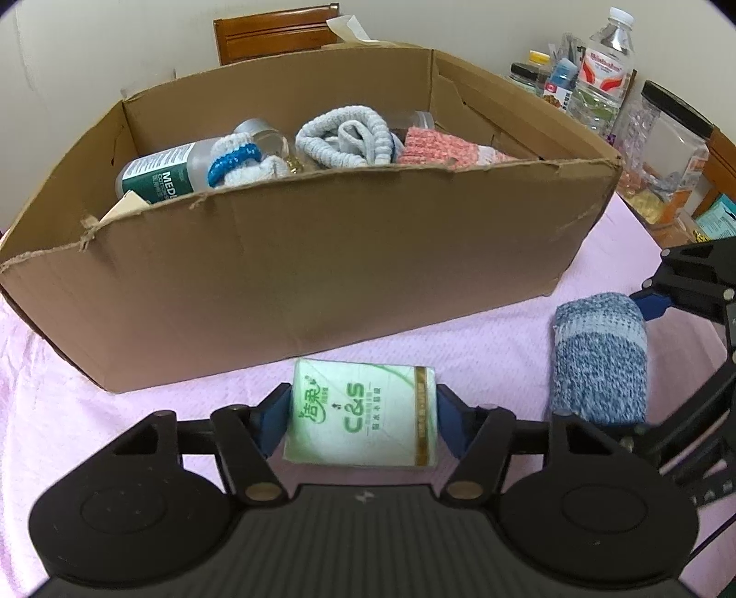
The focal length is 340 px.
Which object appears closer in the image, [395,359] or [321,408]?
[321,408]

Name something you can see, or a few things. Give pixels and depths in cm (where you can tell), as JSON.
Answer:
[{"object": "black-lidded plastic jar", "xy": [666, 147]}, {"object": "pink tablecloth", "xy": [69, 405]}, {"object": "green label", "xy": [161, 172], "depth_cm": 18.4}, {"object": "blue band", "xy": [239, 161]}, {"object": "clear water bottle", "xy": [603, 74]}, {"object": "open cardboard box", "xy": [321, 257], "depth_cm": 11.4}]

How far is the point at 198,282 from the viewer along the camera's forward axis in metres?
0.11

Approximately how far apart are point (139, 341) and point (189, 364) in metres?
0.03

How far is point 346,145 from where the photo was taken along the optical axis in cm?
19.0

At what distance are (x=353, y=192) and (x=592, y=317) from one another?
136 millimetres

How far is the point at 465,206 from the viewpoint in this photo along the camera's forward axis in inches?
4.43

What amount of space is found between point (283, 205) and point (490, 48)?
4.410ft

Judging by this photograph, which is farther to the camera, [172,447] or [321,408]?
[321,408]

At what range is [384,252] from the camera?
0.396ft

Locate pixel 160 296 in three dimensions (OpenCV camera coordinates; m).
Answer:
(-0.072, -0.005, 0.106)

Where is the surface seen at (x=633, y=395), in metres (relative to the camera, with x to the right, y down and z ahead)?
(0.123, 0.039, 0.118)

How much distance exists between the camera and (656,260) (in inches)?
9.06

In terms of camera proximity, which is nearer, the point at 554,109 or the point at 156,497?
the point at 156,497

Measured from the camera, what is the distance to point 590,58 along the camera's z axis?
0.25 meters

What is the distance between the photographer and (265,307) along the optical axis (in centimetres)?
12.8

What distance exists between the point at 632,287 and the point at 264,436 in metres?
0.27

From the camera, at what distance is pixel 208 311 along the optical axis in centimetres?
12.1
